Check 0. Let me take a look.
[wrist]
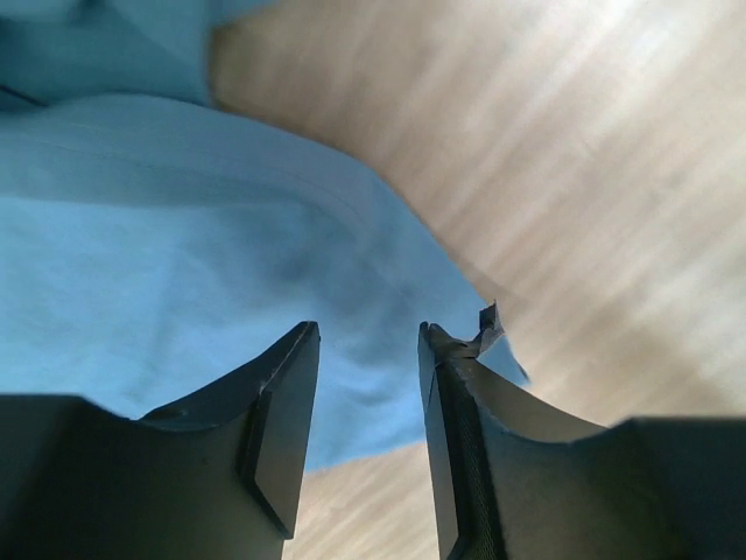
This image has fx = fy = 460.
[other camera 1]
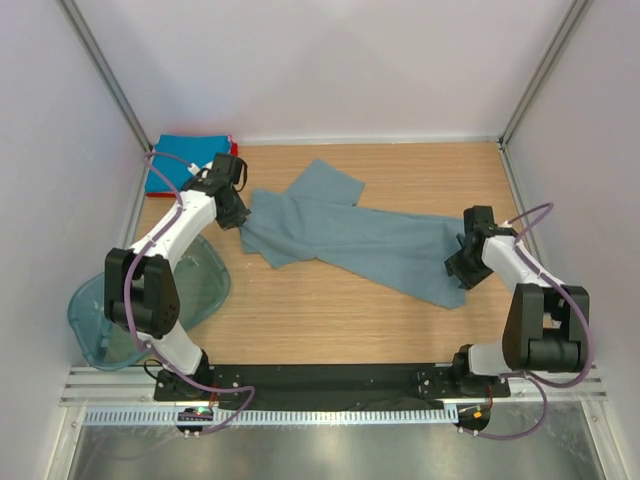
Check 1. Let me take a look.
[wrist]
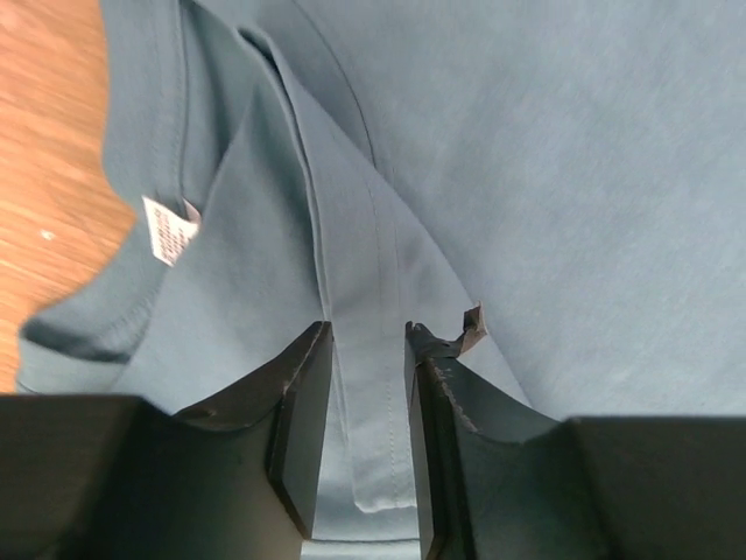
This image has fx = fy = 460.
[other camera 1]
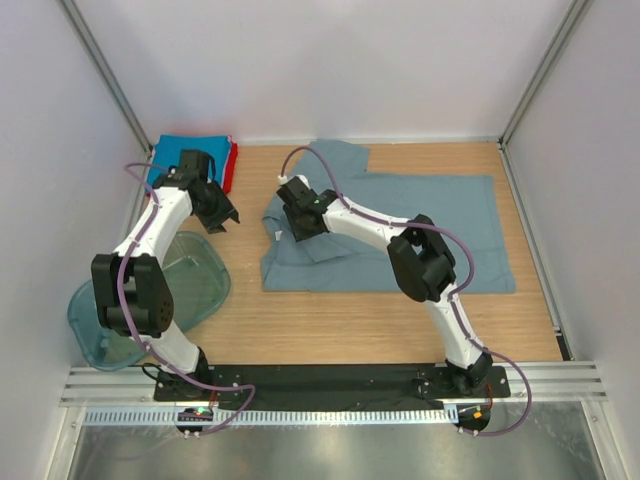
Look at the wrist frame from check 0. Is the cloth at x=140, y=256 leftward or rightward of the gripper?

left

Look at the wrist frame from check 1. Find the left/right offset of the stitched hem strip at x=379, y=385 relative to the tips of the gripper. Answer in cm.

0.5 centimetres right

